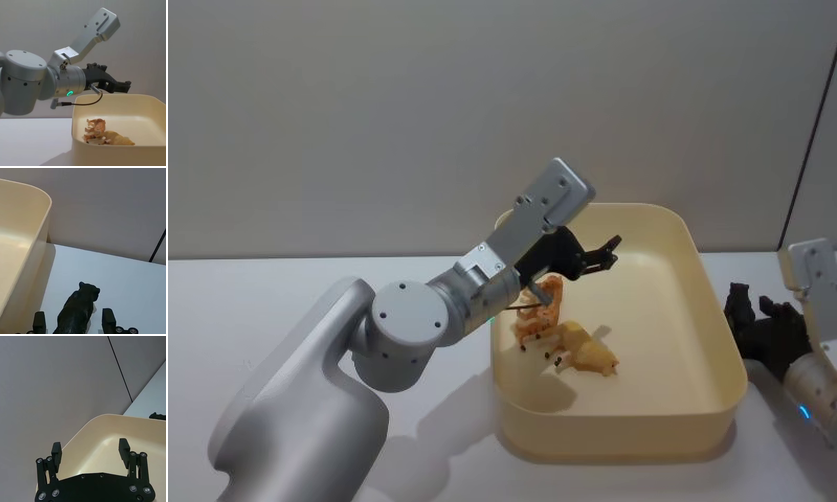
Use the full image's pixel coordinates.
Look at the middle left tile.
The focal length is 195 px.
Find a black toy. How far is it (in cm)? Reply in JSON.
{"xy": [74, 317], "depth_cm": 15.5}
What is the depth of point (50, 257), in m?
0.272
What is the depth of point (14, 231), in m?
0.283
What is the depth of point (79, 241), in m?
0.310
